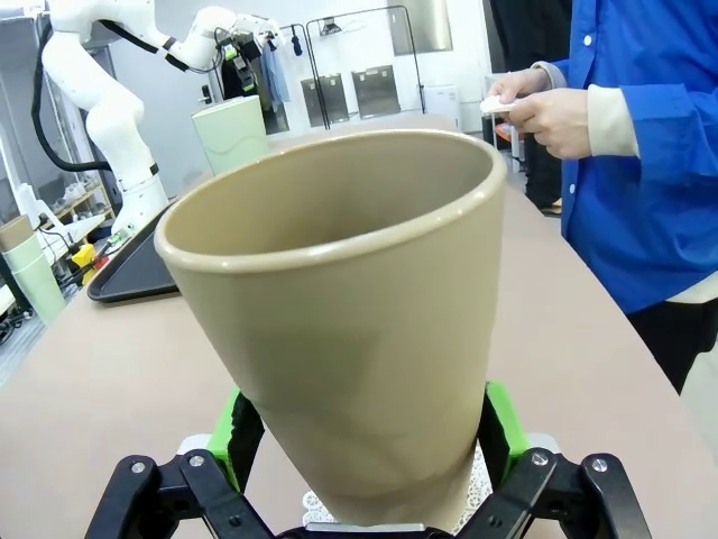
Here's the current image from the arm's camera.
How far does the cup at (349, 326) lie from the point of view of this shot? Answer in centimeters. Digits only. 7.0
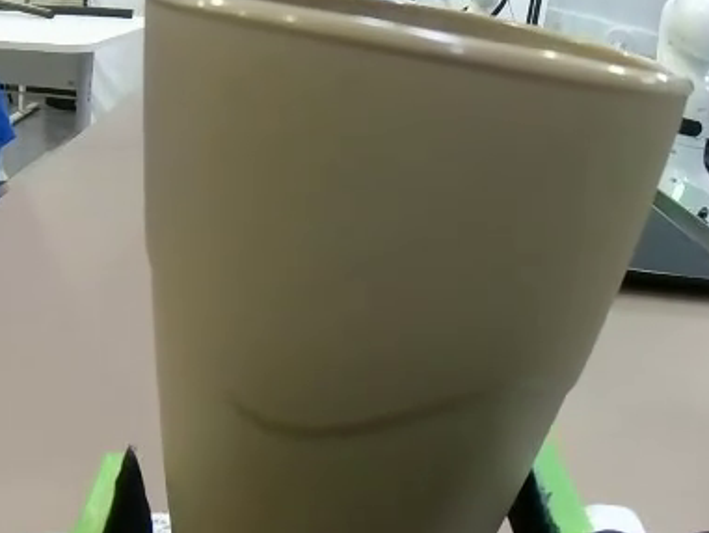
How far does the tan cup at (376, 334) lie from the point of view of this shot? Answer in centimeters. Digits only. 7.2
